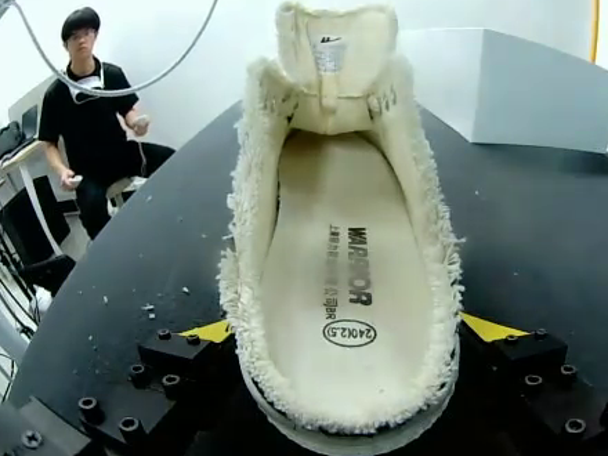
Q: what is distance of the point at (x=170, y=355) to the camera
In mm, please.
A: 74mm.
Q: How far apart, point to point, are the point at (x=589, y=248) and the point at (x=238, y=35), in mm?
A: 1665mm.
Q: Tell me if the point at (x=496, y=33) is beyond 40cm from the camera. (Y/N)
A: N.
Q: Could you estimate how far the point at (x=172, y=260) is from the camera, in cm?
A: 17.4cm.
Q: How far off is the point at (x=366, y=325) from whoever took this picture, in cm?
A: 8.7cm.
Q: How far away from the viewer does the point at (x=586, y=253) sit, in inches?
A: 5.1in.
